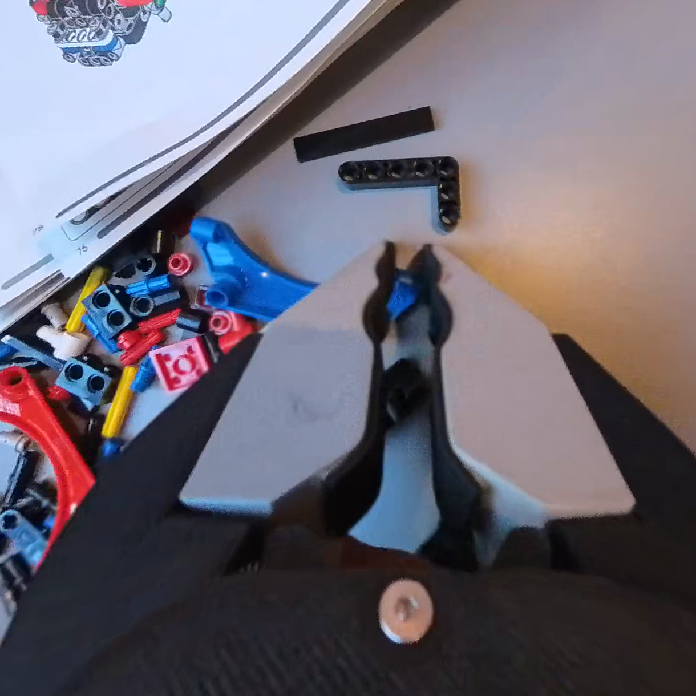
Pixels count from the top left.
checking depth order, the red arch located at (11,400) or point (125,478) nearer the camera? point (125,478)
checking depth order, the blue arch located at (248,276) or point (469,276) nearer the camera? point (469,276)
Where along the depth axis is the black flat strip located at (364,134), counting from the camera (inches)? roughly 5.8 in
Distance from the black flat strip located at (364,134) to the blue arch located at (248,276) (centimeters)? roughly 6.1 cm
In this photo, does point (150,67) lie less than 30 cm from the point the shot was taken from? yes
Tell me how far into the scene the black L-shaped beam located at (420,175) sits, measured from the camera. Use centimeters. roughly 14.1 cm
